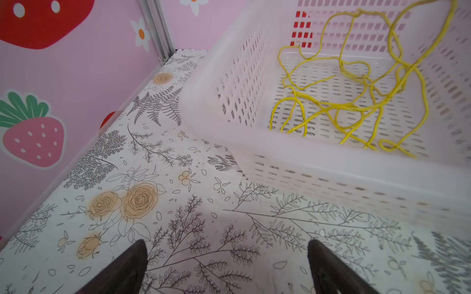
The white basket located at (417, 191) sits 6 centimetres from the camera.
Seen from the wrist camera, the white basket located at (417, 191) sits off the gripper axis vertically, at 5 centimetres up.
To grasp the white basket located at (417, 191), the jaws have to slide right.
